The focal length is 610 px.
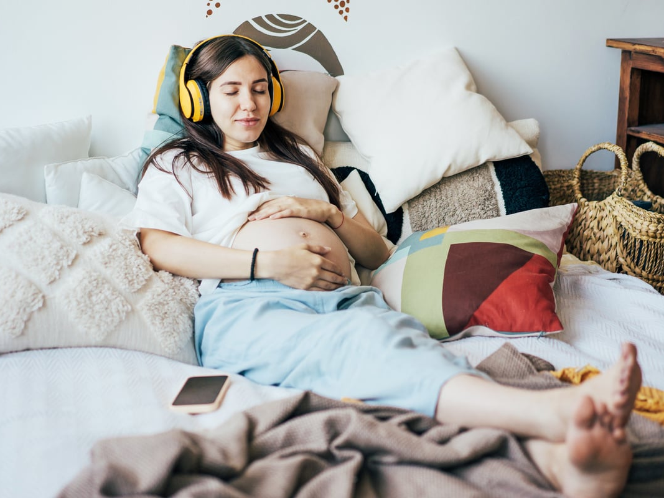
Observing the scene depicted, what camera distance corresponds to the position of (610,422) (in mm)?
820

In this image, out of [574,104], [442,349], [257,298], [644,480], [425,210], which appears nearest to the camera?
[644,480]

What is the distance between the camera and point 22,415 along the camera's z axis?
3.36 ft

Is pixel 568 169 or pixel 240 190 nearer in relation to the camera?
pixel 240 190

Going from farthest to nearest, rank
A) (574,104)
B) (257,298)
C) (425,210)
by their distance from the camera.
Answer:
(574,104), (425,210), (257,298)

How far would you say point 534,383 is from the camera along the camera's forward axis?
40.8 inches

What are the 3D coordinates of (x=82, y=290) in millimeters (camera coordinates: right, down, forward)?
(-514, 85, 1245)

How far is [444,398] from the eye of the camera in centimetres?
96

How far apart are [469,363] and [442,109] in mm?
942

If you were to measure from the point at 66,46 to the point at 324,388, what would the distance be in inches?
51.8

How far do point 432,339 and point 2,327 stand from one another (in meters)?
0.84

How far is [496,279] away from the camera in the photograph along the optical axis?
1.36 meters

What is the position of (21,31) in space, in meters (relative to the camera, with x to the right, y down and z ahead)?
(-0.89, -0.62, 1.73)

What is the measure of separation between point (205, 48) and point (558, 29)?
1.25 meters

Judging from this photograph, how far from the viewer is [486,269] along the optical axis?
1379 mm

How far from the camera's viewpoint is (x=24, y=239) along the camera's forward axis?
126 centimetres

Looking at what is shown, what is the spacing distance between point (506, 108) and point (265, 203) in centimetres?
107

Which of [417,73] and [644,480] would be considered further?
[417,73]

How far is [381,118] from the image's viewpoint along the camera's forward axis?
5.96 feet

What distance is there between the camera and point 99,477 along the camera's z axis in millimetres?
799

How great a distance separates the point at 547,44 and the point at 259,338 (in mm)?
1533

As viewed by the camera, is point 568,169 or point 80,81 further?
point 568,169

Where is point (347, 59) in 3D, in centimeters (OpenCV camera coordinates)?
(5, -61, 196)
